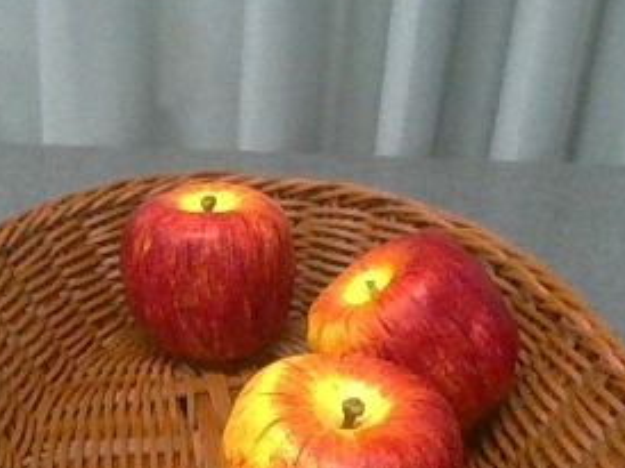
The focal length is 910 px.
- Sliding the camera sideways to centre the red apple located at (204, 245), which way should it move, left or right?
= left
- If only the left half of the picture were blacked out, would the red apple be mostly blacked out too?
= yes
